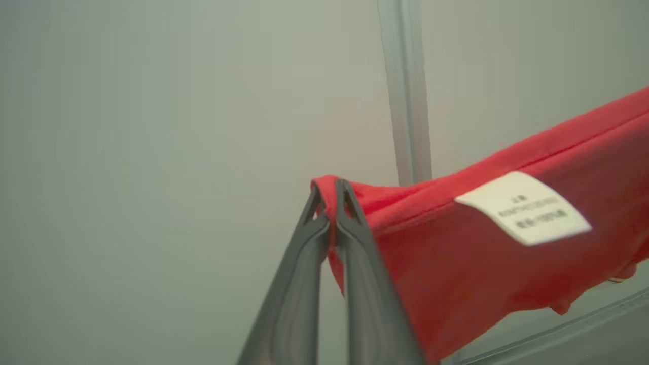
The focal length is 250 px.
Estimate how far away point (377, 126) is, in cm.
36.9
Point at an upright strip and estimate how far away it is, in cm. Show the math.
Position in the image: (405, 91)
Edge pixels: (388, 93), (426, 90)
Size in pixels = √((426 − 388)² + (93 − 90)²) = 38 px
True size ≈ 5.6 cm
Depth = focal length × true size / size in pixels = 250 × 5.6 / 38 = 36.8 cm
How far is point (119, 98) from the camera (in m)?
0.273
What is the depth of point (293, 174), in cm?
35.5
